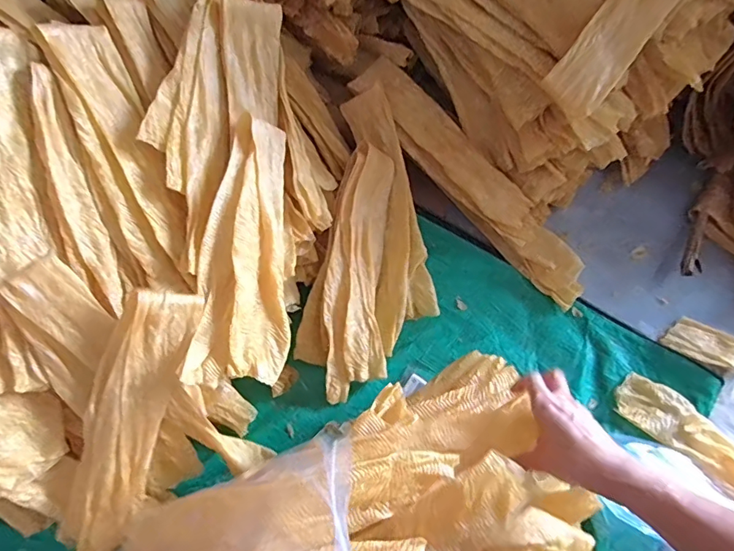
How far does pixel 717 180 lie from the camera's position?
781 millimetres

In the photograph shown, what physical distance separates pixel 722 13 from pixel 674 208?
0.943 feet

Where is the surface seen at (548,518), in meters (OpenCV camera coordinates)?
(0.184, 0.246, 0.479)

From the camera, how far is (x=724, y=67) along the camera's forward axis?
27.56 inches

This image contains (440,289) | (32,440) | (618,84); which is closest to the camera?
(32,440)

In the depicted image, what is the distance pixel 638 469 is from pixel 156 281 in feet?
1.68

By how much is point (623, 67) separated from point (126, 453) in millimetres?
740

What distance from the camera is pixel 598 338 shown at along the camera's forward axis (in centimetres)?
70.3

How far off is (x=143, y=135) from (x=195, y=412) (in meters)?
0.32

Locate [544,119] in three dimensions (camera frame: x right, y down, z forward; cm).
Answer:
(25.0, -22.0, 66.6)

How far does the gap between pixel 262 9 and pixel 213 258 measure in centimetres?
32.8

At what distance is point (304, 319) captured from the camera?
683 millimetres

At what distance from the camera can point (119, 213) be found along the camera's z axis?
1.786 feet

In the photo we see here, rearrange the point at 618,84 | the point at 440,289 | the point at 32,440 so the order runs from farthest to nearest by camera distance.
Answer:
1. the point at 440,289
2. the point at 618,84
3. the point at 32,440

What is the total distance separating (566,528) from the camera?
47.6 centimetres

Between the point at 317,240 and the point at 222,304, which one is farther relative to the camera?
the point at 317,240

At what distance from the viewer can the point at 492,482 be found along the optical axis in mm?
435

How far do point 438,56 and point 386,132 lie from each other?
133 millimetres

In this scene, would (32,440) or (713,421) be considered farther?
(713,421)

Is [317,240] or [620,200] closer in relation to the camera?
[317,240]

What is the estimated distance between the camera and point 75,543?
558mm

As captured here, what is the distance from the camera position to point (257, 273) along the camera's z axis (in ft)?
1.85

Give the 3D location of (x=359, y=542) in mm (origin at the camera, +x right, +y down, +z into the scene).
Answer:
(-7, 245, 442)
